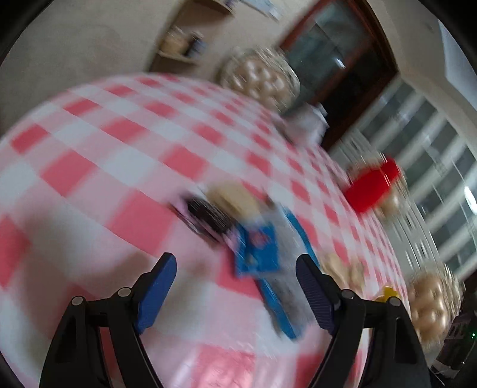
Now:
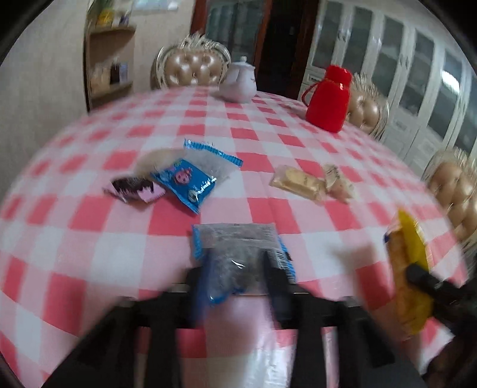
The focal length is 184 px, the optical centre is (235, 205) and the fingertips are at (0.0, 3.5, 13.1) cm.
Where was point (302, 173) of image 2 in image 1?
[340, 260]
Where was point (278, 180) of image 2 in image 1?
[322, 262]
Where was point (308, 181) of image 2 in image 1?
[341, 268]
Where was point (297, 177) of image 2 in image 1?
[336, 264]
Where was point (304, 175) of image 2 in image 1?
[341, 263]
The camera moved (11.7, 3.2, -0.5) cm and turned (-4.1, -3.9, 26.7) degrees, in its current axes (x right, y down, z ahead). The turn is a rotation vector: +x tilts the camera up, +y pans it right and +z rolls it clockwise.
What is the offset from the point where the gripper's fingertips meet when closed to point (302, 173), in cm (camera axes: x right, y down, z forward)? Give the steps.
Match in image 1: (340, 260)
Lens distortion: too large to triangulate
Depth by eye ≈ 27.2 cm
Right of the camera ≈ 10.5 cm
Down from the camera ≈ -4.9 cm
From the fingertips = (right, down, depth) − fingertips = (10.5, -4.9, 27.2) − (0.0, 3.5, 13.1) = (10.5, -8.4, 14.1) cm
Would closing now pinch that exact spot? no
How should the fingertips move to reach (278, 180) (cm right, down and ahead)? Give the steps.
Match in image 1: (322, 262)
Lens distortion: too large to triangulate
Depth by eye ≈ 26.7 cm
Right of the camera ≈ 6.4 cm
Down from the camera ≈ -3.6 cm
From the fingertips = (right, down, depth) − fingertips = (6.4, -3.6, 26.7) − (0.0, 3.5, 13.1) = (6.4, -7.1, 13.6) cm
Would closing now pinch that exact spot? no
